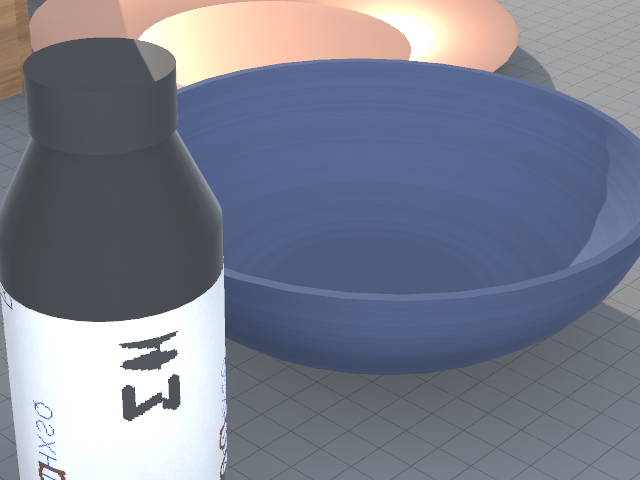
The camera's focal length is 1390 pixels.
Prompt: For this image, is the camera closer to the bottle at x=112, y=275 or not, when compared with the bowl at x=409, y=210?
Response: Yes

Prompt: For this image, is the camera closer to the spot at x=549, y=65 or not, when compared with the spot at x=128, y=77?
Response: No

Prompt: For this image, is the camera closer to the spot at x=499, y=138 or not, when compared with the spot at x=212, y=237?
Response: No

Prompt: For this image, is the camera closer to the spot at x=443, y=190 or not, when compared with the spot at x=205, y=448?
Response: No

